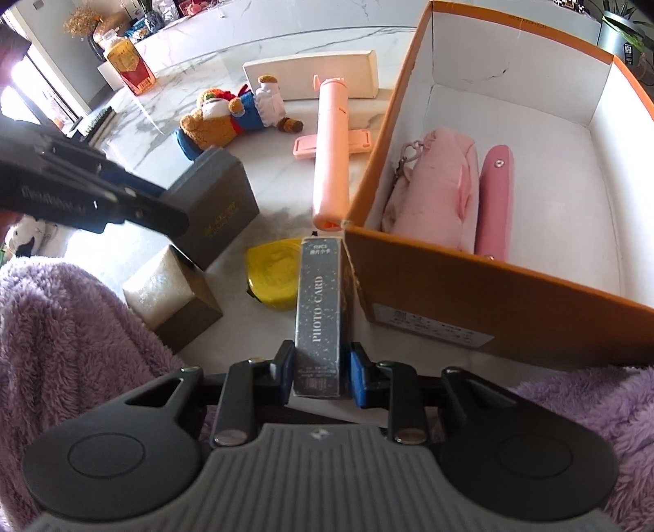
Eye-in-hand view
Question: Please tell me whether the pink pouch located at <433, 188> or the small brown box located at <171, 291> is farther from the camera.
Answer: The small brown box

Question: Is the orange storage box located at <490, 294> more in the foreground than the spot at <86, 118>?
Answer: Yes

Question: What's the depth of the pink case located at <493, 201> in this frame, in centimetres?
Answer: 13.6 cm

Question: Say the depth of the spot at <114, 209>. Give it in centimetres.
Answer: 12.4 cm

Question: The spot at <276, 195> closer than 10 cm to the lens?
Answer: No

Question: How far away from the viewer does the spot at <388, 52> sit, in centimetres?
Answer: 35.0 cm

